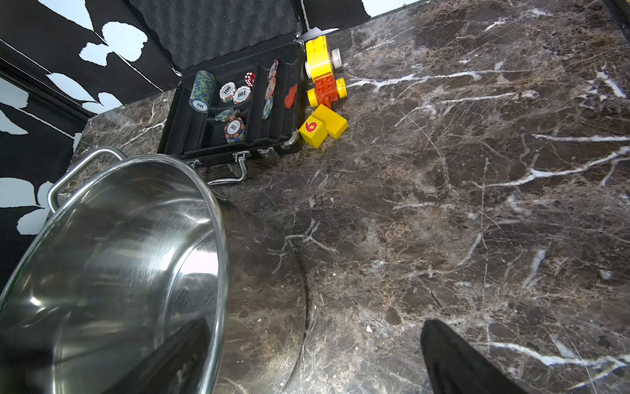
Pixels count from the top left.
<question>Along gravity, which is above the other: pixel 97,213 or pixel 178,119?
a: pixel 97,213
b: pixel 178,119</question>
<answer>a</answer>
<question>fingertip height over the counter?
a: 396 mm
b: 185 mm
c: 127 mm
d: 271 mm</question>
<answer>b</answer>
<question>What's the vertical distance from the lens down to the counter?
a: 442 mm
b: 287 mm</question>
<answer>b</answer>
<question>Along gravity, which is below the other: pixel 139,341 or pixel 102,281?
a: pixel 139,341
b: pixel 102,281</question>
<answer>a</answer>
